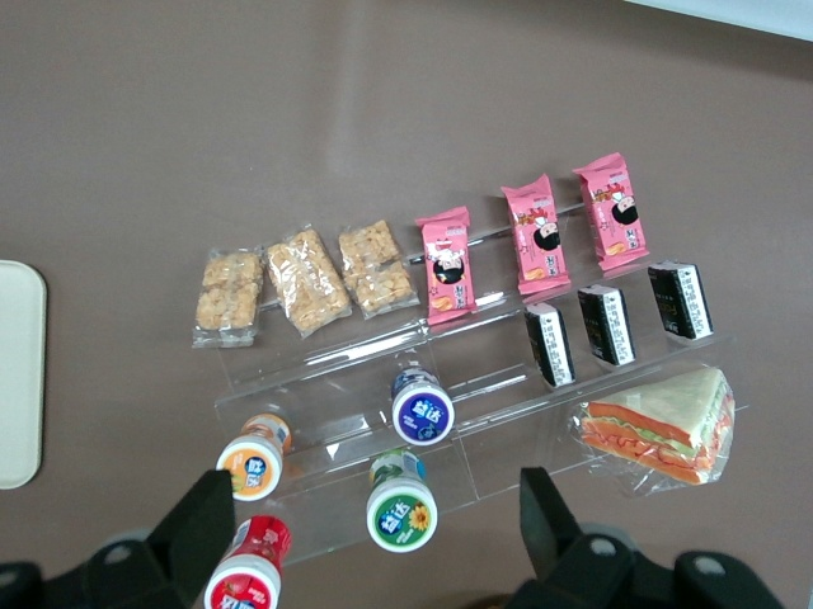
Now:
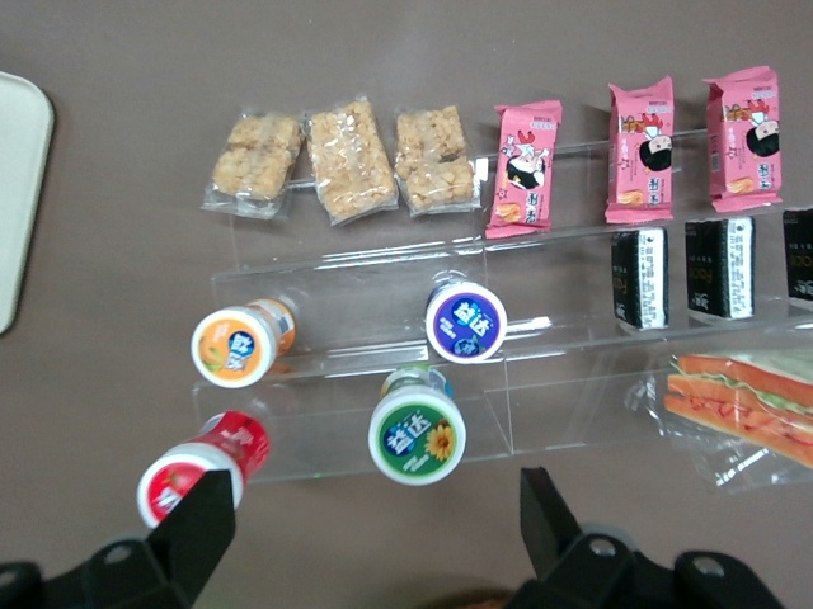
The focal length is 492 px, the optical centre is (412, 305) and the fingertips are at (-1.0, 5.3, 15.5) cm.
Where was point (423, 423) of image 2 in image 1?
[404, 507]
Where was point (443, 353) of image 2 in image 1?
[410, 440]
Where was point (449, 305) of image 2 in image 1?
[407, 405]
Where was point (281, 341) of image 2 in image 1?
[283, 450]
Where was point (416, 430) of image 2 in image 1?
[400, 513]
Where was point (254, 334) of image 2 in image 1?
[264, 456]
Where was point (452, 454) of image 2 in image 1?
[430, 524]
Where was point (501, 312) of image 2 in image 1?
[448, 403]
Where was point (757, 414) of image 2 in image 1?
[640, 444]
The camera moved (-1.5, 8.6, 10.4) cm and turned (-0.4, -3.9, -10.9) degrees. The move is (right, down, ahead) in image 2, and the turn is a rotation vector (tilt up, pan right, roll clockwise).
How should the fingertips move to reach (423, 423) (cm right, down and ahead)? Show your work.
Match in image 1: (404, 507)
Lens distortion: small
Corrected for the turn = (404, 507) rotated by (0.4, 3.9, 10.9) degrees = (400, 501)
Disparity in y = 501 - 423 = 78 px
Pixels from centre = 501 - 305 = 196 px
Depth = (focal length * move down - pixels from centre * move ahead) / disparity = (492 * 8.6 - 196 * 10.4) / 78 = (4231.2 - 2038.4) / 78 = 2192.8 / 78 = 28.1 cm
Right of the camera = (x - centre x) * depth / focal length = (423 - 412) * 28.1 / 492 = 0.6 cm
Down from the camera = (y - centre y) * depth / focal length = (423 - 305) * 28.1 / 492 = 6.7 cm
From the fingertips = (right, down, depth) - fingertips = (0.6, 6.7, 28.1) - (-1.0, 5.3, 15.5) = (1.6, 1.4, 12.6) cm
Between the fingers? no
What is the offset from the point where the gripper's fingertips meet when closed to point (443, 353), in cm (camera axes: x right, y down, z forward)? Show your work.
Match in image 1: (410, 440)
Lens distortion: small
Corrected for the turn = (410, 440) rotated by (0.4, 3.9, 10.9) degrees = (418, 437)
Disparity in y = 437 - 353 = 84 px
Pixels from centre = 437 - 305 = 132 px
Depth = (focal length * move down - pixels from centre * move ahead) / disparity = (492 * 8.6 - 132 * 10.4) / 84 = (4231.2 - 1372.8) / 84 = 2858.4 / 84 = 34.0 cm
Right of the camera = (x - centre x) * depth / focal length = (443 - 412) * 34.0 / 492 = 2.1 cm
Down from the camera = (y - centre y) * depth / focal length = (353 - 305) * 34.0 / 492 = 3.3 cm
From the fingertips = (right, down, depth) - fingertips = (2.1, 3.3, 34.0) - (-1.0, 5.3, 15.5) = (3.1, -2.0, 18.5) cm
Between the fingers? no
